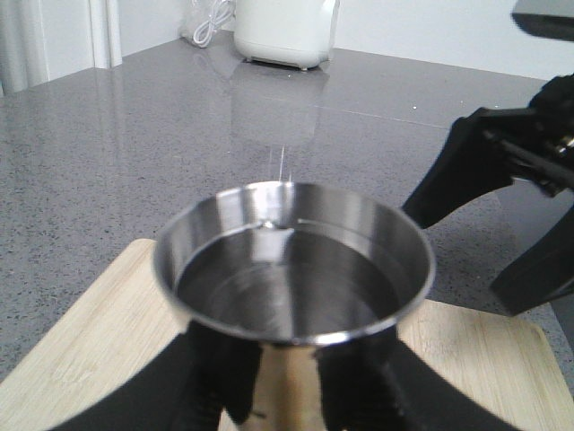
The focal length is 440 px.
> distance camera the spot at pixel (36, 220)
0.350 m
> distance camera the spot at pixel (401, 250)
0.098 m
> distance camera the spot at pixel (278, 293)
0.111 m
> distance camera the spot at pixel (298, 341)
0.062 m
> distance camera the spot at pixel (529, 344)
0.269 m
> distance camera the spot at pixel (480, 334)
0.270 m
